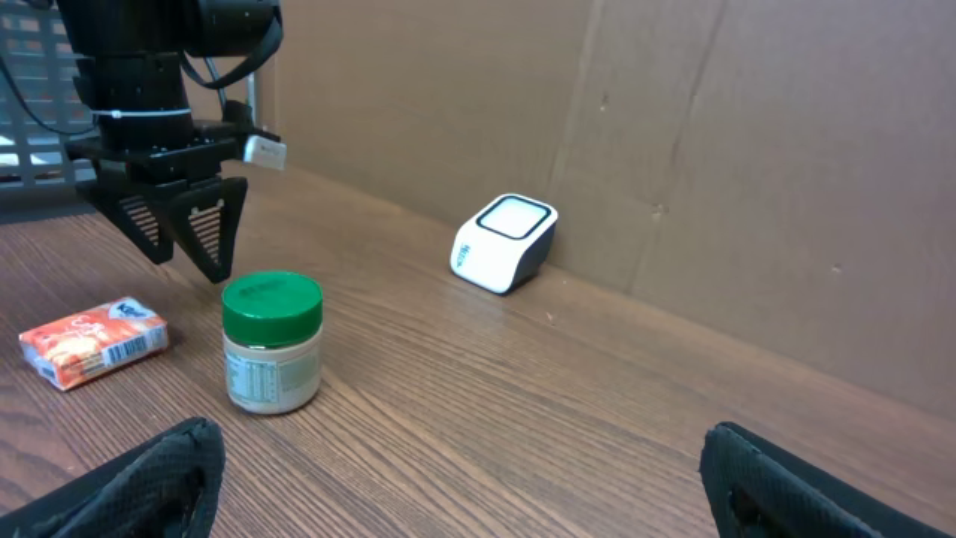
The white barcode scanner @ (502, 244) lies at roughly 56.5 cm from the camera.
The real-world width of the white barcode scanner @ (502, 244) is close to 11.3 cm.
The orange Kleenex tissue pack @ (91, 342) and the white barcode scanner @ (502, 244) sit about 38.8 cm from each other.
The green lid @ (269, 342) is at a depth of 31.8 cm.
